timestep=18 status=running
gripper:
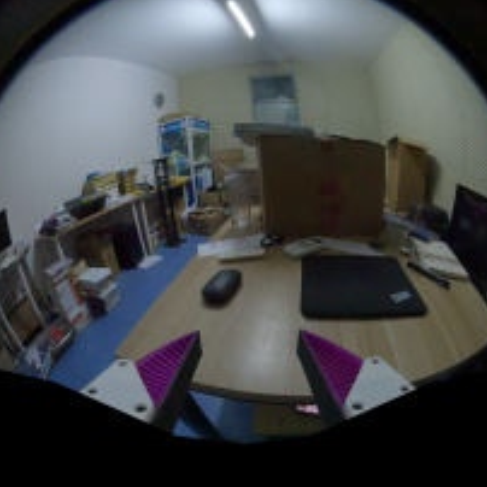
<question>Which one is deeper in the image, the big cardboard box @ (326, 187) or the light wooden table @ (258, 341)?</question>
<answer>The big cardboard box is further away.</answer>
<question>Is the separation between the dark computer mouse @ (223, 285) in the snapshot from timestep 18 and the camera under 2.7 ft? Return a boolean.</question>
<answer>True</answer>
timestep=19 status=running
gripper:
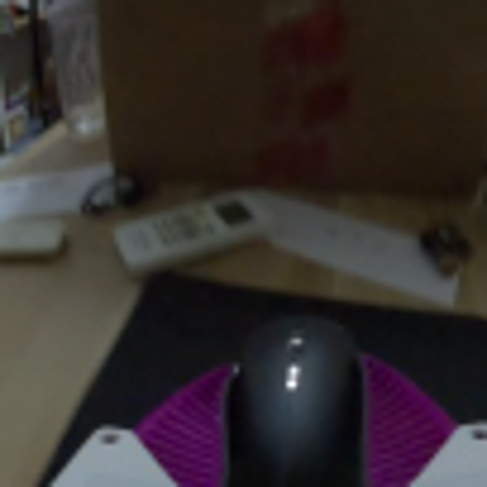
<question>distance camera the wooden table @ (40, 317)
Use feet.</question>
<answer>Around 1 ft.</answer>
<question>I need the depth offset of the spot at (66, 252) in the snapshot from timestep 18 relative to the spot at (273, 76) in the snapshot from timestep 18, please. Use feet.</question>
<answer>My estimate is -5 ft.</answer>
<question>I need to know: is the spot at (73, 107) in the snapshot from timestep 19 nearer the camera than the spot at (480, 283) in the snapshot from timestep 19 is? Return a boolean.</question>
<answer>False</answer>
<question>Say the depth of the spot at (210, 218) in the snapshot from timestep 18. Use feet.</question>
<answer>The camera is 9 ft from the spot at (210, 218) in the snapshot from timestep 18.</answer>
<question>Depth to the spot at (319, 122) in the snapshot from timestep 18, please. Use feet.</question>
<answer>Depth: 10 ft.</answer>
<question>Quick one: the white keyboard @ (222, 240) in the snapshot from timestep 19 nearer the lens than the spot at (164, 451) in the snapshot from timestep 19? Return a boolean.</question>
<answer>False</answer>
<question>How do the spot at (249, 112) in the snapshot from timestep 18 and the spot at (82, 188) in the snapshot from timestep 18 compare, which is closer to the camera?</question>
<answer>That's the spot at (82, 188) in the snapshot from timestep 18.</answer>
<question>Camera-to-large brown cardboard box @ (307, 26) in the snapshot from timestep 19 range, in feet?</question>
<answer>Close to 1 ft.</answer>
